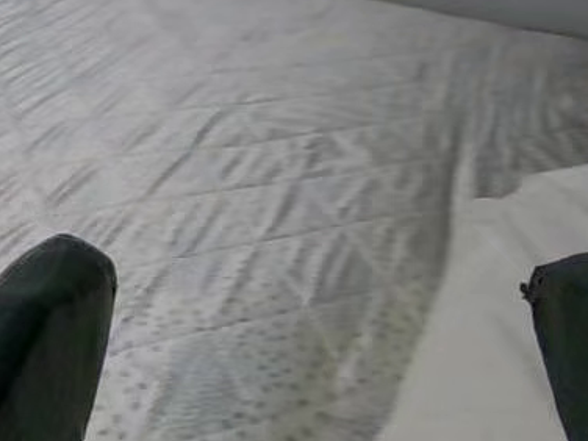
the spot at pixel (111,197) camera depth: 26.9 inches
the spot at pixel (490,35) or the spot at pixel (17,64) farther away: the spot at pixel (490,35)
distance from camera to the spot at pixel (529,132): 34.9 inches
distance from camera to the spot at pixel (338,35): 42.9 inches
range delta the spot at pixel (75,33) minus the spot at pixel (269,432): 20.5 inches
the spot at pixel (529,132) to the spot at pixel (17,64) straight line: 28.5 inches
